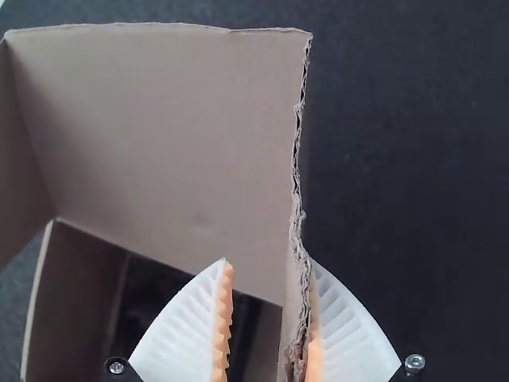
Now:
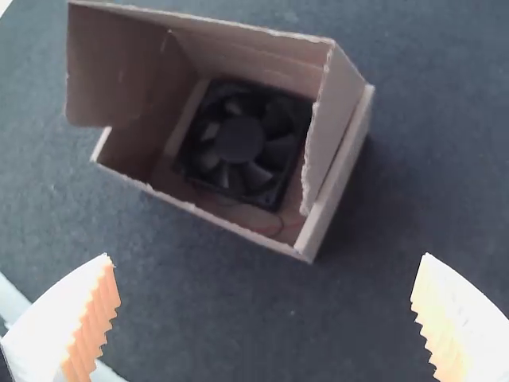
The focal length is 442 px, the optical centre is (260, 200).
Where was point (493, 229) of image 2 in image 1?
out of view
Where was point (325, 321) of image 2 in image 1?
out of view
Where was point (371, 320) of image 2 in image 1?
out of view
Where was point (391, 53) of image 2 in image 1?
[360, 188]
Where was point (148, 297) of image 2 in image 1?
out of view
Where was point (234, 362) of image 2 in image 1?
out of view
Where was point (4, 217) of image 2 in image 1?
out of view
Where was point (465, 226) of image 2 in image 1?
out of view
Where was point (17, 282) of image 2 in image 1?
out of view
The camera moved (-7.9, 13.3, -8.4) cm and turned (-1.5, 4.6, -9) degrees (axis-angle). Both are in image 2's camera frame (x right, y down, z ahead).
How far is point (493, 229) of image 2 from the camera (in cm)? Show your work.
In image 1: out of view, so can't triangulate
Depth by eye ~ 32.6 cm
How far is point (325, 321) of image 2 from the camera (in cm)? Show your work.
In image 1: out of view, so can't triangulate
Depth by eye ~ 33.7 cm
